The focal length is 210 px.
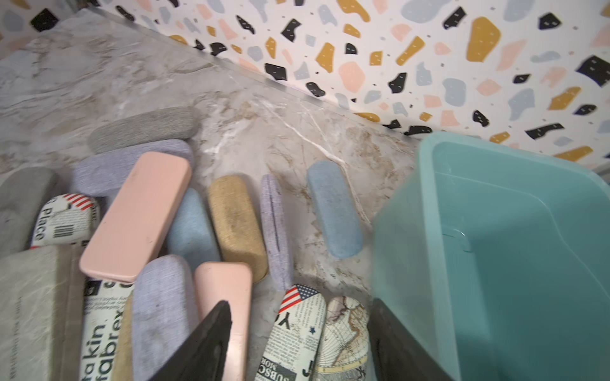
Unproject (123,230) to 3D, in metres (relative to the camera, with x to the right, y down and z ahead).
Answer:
(-0.215, 0.047, 0.259)

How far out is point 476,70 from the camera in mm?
349

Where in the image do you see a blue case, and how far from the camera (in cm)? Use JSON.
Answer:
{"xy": [333, 210], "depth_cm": 33.1}

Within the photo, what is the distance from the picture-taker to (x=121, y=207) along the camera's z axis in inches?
10.61

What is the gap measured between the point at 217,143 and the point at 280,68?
0.225m

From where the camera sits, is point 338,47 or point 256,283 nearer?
point 256,283

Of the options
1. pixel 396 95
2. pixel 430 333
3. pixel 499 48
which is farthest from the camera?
pixel 396 95

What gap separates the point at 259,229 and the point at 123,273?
16.0cm

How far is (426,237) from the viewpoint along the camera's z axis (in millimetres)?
183

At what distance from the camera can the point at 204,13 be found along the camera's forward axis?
17.66 inches

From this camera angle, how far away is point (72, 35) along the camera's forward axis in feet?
1.524

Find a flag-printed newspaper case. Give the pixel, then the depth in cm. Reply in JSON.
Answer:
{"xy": [296, 333], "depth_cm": 26.1}

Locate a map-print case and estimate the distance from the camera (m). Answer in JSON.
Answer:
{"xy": [343, 330], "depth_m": 0.268}

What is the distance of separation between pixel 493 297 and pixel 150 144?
0.576 metres

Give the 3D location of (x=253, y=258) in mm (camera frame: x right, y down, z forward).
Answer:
(-65, 88, 294)

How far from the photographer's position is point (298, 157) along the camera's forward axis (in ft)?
1.339

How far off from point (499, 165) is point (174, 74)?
22.76 inches

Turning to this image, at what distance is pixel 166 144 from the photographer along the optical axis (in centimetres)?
34.5

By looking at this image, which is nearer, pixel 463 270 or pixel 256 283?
pixel 256 283

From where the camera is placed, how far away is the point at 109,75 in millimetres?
432
